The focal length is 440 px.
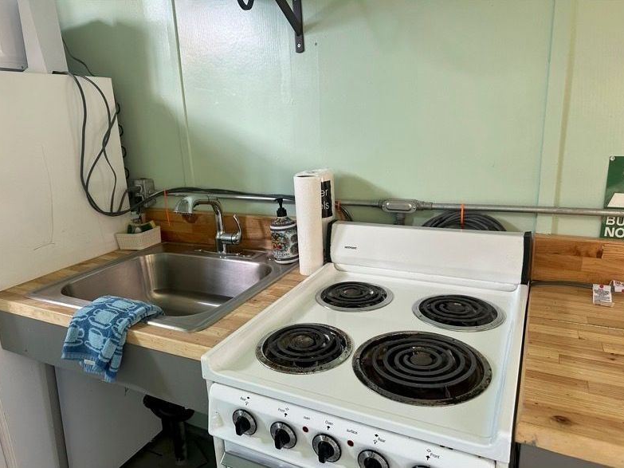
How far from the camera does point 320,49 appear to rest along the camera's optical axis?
1354 millimetres

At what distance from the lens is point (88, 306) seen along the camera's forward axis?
1.12 meters

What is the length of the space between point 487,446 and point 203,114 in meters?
1.36

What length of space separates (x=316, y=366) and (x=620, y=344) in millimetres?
606

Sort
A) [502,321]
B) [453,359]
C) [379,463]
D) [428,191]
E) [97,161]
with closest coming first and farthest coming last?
1. [379,463]
2. [453,359]
3. [502,321]
4. [428,191]
5. [97,161]

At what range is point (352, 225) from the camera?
1.33 metres

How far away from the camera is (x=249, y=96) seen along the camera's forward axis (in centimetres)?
150

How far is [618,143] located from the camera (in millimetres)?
1085

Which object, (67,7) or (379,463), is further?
(67,7)

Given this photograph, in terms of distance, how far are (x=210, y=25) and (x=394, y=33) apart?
0.64 metres

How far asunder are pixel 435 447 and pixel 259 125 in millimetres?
1146

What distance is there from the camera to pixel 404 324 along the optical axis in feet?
3.42

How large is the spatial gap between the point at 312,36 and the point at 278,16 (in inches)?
5.3

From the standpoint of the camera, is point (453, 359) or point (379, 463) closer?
point (379, 463)

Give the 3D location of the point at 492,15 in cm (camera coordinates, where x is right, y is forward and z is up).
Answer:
(47, 114, 56)

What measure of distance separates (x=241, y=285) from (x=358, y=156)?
0.59 metres

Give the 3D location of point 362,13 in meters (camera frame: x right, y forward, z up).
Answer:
(0.15, 1.28, 0.64)

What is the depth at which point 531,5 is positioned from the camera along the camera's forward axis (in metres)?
1.10

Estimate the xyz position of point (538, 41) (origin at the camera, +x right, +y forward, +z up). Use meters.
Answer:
(0.57, 1.11, 0.48)

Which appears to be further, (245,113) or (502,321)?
(245,113)

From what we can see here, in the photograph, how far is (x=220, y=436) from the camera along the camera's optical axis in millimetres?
893

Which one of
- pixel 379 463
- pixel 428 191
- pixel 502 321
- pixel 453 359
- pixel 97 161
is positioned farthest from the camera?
pixel 97 161

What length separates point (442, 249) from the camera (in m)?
1.21
